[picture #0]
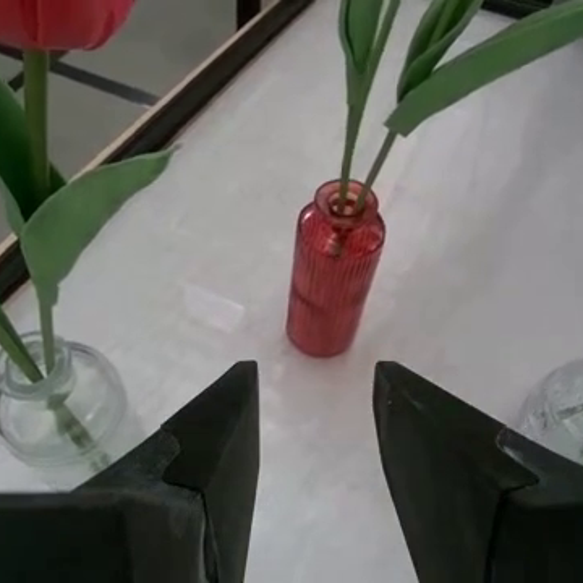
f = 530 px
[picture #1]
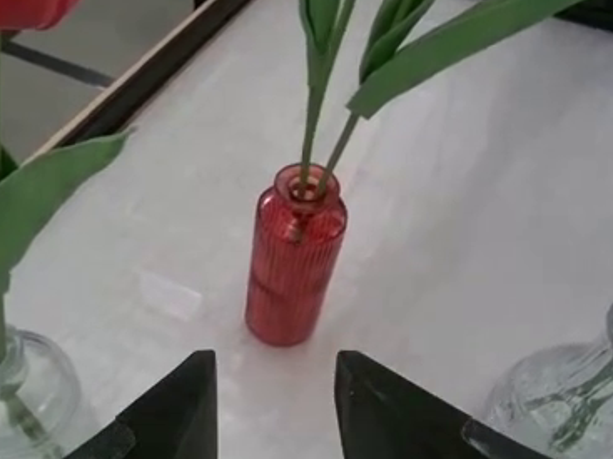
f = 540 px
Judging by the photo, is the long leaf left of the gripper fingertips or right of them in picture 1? right
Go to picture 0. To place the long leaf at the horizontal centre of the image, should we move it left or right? left
